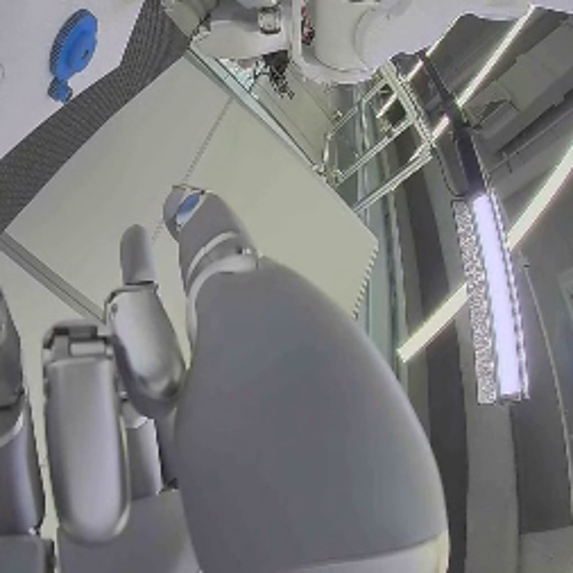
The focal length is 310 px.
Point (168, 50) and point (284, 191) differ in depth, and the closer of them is point (168, 50).
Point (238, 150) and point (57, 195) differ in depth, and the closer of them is point (57, 195).
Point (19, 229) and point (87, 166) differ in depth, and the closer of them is point (19, 229).
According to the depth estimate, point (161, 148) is one hundred five centimetres from the camera.
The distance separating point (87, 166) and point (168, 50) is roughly fifty-three centimetres.
